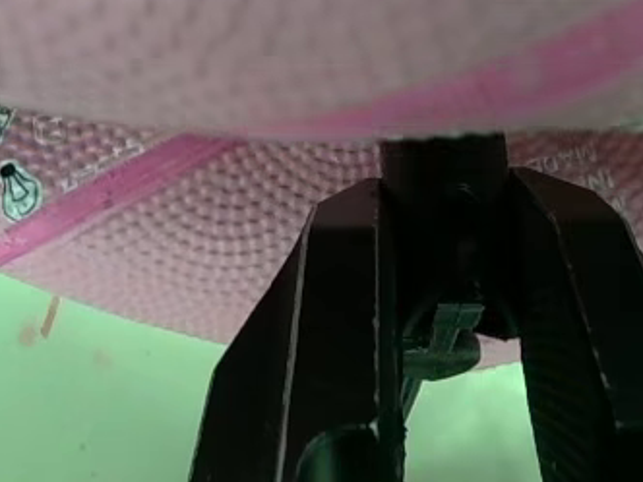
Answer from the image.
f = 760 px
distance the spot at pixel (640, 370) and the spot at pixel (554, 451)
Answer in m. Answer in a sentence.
It comes to 0.015 m.
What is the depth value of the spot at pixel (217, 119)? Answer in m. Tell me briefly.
0.065 m, roughly.
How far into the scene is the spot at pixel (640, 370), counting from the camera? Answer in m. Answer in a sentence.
The spot at pixel (640, 370) sits about 0.064 m away.
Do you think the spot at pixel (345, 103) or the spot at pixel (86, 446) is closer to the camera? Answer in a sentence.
The spot at pixel (345, 103) is in front.
